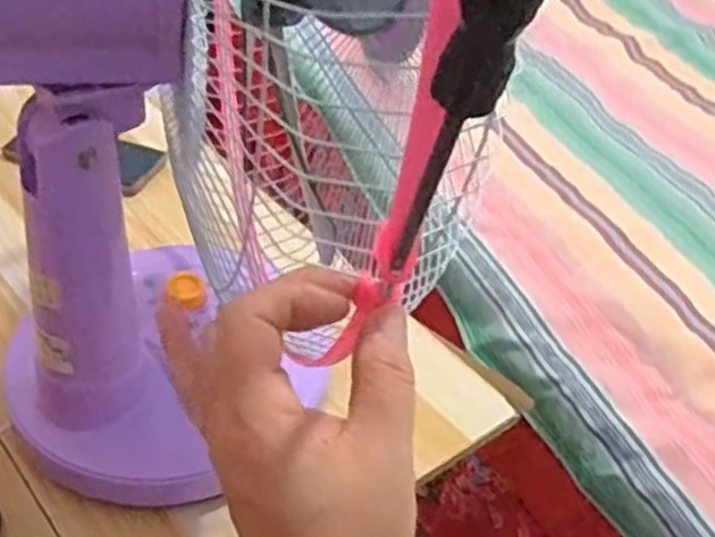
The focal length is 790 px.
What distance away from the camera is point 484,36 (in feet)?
0.640

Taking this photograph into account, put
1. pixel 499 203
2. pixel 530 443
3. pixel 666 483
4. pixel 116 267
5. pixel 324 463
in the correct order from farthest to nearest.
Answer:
pixel 499 203
pixel 530 443
pixel 666 483
pixel 116 267
pixel 324 463

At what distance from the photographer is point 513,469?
2.665 ft

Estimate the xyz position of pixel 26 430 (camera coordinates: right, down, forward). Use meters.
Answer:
(-0.228, 0.112, 0.515)

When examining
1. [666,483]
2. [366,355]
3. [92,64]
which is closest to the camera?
[366,355]

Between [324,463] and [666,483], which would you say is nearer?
[324,463]

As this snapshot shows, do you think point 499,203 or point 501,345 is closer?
point 501,345

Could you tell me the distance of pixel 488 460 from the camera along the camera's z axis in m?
0.841

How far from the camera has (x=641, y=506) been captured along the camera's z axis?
66.5cm

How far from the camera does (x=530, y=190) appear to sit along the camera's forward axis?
0.911 m

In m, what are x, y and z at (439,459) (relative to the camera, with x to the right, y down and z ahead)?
(0.060, 0.143, 0.592)

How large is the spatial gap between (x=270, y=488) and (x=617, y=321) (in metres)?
0.589

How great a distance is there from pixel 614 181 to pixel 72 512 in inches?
26.82

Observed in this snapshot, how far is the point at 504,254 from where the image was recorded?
84.0 cm

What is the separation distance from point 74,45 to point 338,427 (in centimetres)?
23.0

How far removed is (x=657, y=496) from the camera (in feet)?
2.157

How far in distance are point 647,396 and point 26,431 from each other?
517 mm

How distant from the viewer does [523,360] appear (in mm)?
771

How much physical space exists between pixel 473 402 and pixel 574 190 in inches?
14.19

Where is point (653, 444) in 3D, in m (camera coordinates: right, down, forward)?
(0.240, 0.147, 0.680)

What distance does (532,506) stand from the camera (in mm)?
803

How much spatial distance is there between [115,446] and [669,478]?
0.438 m

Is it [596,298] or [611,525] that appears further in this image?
[596,298]
